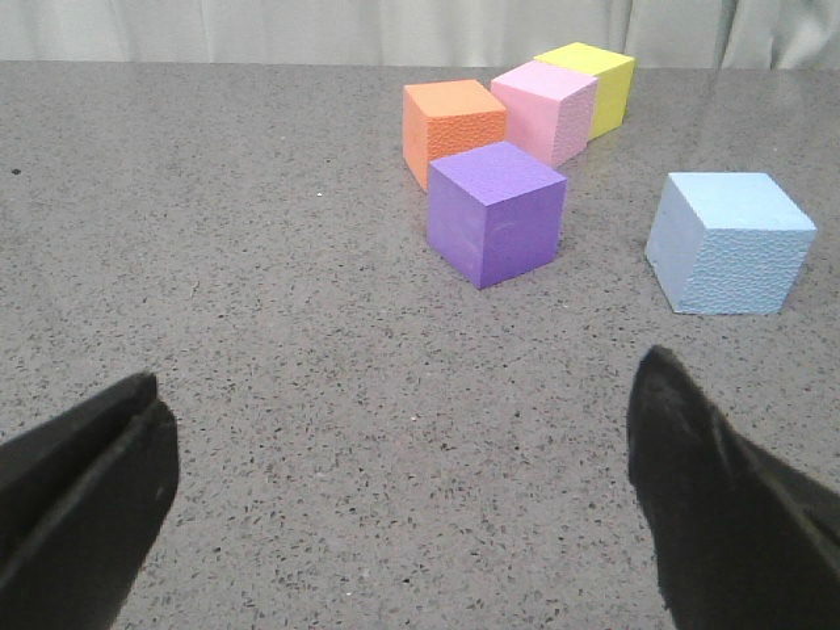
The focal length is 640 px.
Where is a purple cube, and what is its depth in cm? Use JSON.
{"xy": [496, 200], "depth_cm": 35.5}
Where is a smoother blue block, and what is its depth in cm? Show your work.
Location: (730, 239)
Edges: (647, 243), (810, 243)
Apparent span = 810 - 647 = 163 px
Real span ≈ 8.9 cm
Depth = focal length · real span / apparent span = 640 · 8.9 / 163 = 34.9 cm
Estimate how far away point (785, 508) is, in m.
0.069
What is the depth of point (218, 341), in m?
0.348
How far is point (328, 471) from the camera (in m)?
0.283
